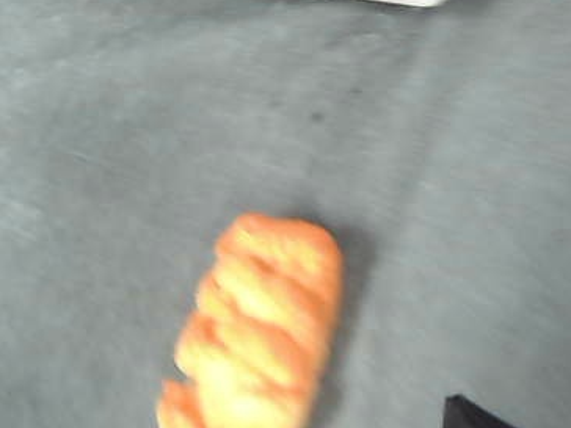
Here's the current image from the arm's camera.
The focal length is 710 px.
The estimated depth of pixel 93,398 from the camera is three hundred twenty-three millimetres.
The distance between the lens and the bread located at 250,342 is two hundred seventy-seven millimetres.
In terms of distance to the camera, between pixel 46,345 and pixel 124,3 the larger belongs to pixel 124,3.
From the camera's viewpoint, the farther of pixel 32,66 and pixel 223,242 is pixel 32,66.
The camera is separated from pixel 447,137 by three hundred thirty-two millimetres.
